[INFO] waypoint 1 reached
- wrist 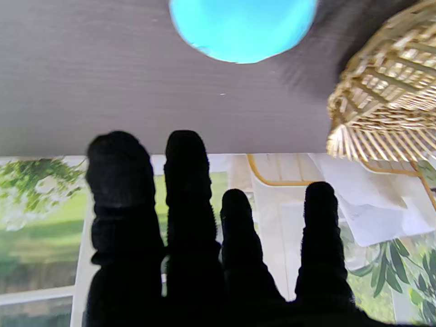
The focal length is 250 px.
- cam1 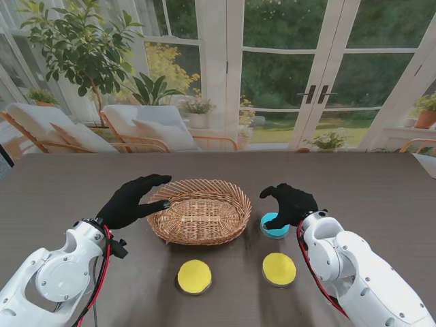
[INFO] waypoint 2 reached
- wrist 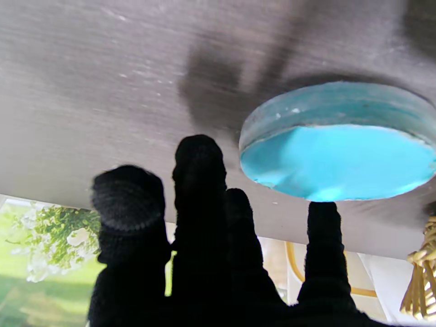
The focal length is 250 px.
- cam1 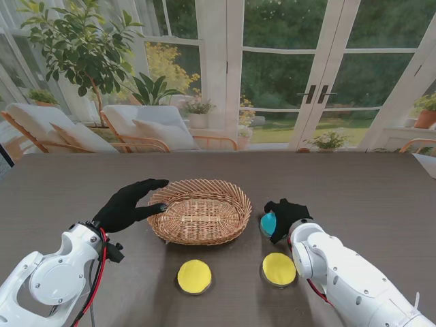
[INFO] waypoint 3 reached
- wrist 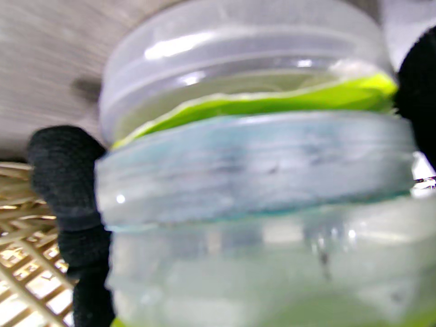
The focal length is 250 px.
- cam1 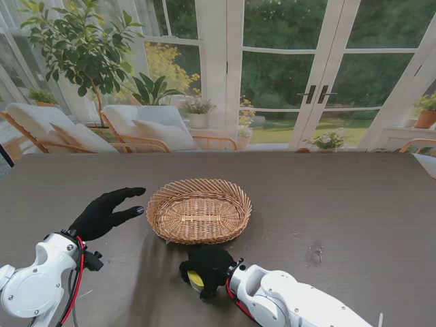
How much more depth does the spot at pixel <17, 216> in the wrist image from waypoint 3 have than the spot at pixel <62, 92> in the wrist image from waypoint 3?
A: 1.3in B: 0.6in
A
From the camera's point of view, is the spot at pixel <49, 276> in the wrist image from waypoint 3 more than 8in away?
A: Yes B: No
B
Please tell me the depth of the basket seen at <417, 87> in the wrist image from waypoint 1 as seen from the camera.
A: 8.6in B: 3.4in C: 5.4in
C
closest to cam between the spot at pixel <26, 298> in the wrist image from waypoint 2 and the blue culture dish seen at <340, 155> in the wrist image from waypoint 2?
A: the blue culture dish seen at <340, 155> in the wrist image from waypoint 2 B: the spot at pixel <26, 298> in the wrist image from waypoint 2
A
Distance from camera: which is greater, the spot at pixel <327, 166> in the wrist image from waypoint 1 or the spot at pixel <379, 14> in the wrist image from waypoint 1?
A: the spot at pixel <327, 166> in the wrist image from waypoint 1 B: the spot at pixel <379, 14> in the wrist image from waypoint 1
A
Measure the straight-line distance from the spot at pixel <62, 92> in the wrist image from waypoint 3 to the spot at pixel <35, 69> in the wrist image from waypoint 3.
0.4in
